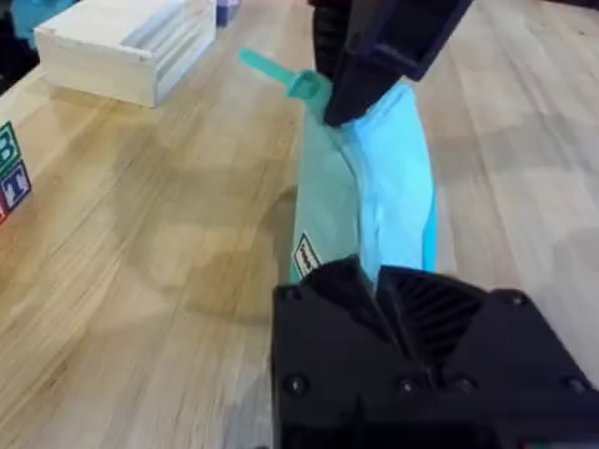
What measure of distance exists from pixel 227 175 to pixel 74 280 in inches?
5.76

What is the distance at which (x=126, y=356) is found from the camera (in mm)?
245

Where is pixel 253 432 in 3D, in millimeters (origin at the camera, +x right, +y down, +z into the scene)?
(-23, 105, 229)

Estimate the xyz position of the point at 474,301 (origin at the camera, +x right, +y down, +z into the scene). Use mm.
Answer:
(50, 22, 133)

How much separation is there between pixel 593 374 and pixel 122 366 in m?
0.279

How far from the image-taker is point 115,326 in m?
0.256

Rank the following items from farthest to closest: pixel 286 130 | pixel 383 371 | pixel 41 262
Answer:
pixel 286 130 > pixel 41 262 > pixel 383 371

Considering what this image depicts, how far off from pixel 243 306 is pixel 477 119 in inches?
13.95

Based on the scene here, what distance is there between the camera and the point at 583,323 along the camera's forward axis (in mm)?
319

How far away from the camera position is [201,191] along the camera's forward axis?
1.150 ft

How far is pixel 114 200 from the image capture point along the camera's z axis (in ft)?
1.078

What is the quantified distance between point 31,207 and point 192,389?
18.1cm

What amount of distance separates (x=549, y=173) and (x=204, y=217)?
12.92 inches

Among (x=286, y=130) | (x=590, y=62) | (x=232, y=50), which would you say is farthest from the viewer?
(x=590, y=62)

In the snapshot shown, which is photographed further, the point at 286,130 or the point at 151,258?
the point at 286,130

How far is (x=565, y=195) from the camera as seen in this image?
424mm

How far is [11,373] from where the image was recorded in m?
0.227

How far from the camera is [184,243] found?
30.9 cm

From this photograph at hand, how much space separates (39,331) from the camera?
0.246 m

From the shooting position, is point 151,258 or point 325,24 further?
point 151,258

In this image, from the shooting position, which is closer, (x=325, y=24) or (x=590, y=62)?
(x=325, y=24)

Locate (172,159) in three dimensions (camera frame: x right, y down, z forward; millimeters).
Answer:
(-106, -55, 373)
